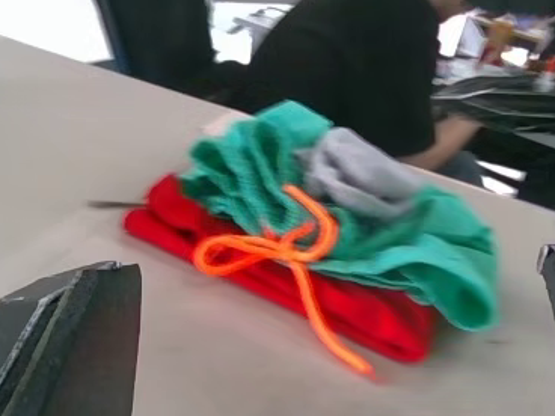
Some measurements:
The spot at pixel (462, 312) has a depth from the camera of 327 mm.
Seen from the camera, the spot at pixel (118, 288) lies at a depth of 87 mm.
Seen from the camera, the grey socks @ (358, 174) lies at a depth of 394 mm.
